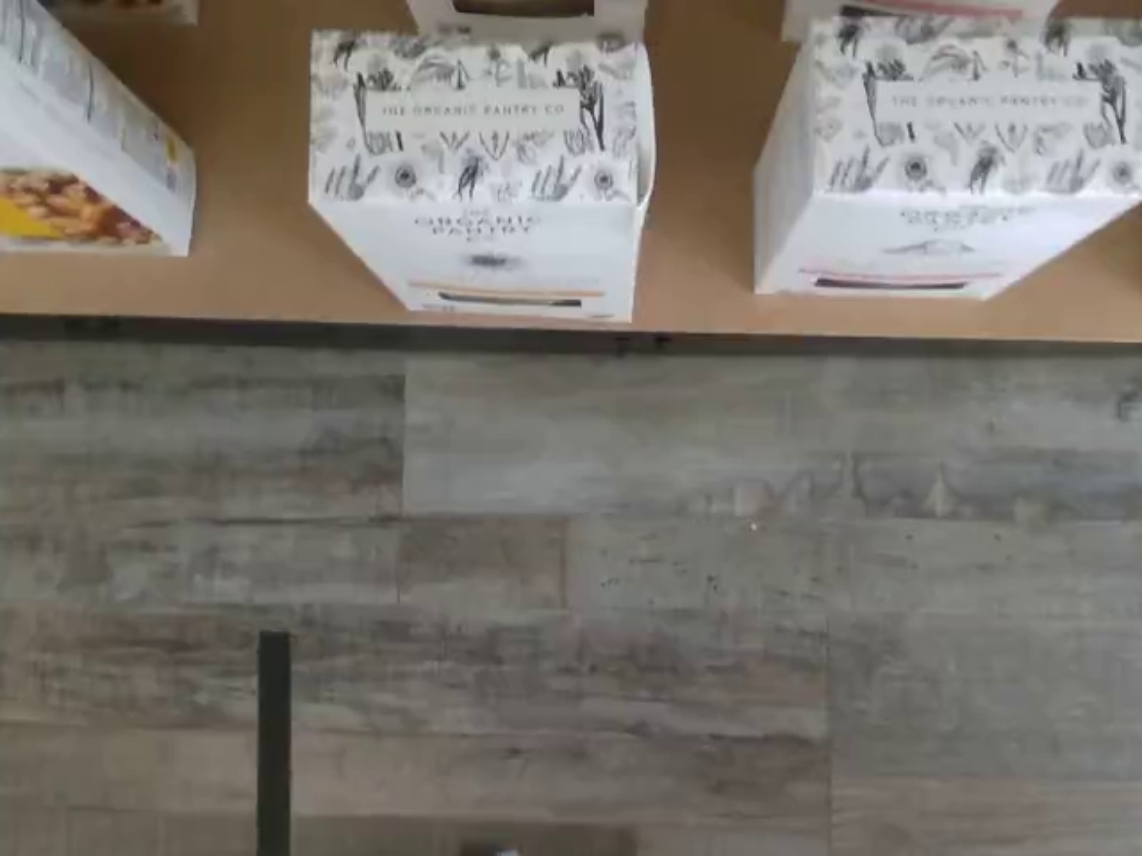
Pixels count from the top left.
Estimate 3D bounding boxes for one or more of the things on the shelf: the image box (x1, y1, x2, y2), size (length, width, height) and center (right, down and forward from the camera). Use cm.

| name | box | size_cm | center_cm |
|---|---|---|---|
| white patterned box | [310, 32, 655, 321] | [12.1, 6.7, 19.2] | [-2.9, -9.6, 47.4] |

